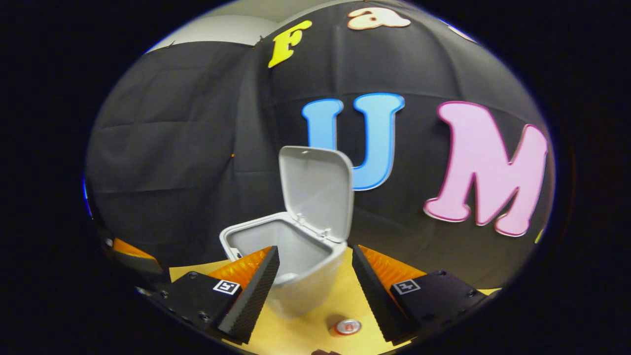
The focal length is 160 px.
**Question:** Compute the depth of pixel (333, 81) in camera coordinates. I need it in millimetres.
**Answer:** 402 millimetres

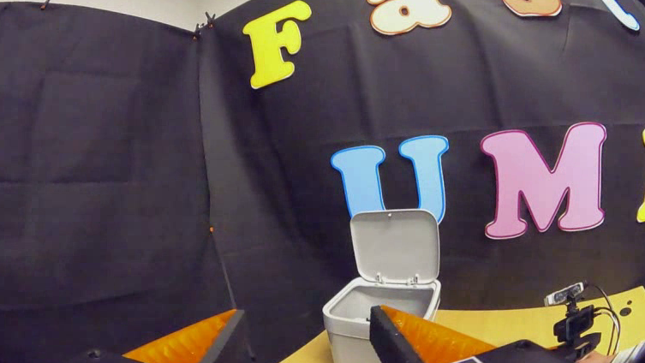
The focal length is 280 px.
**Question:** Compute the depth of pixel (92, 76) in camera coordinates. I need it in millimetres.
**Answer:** 609 millimetres

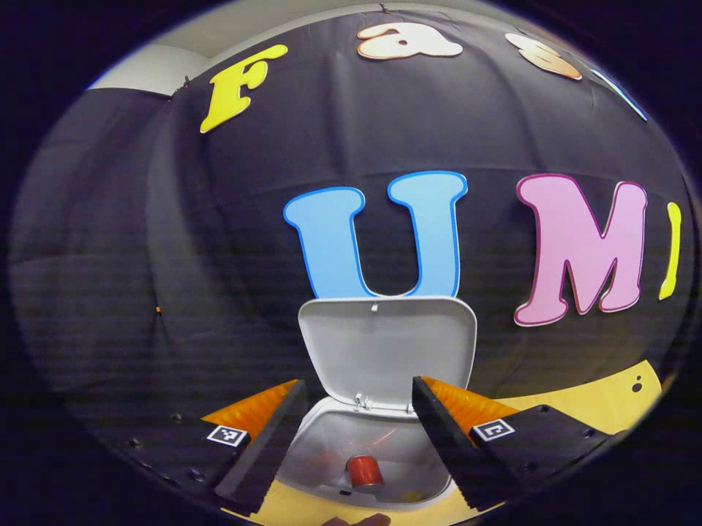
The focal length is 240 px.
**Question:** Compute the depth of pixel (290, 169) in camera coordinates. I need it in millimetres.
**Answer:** 425 millimetres

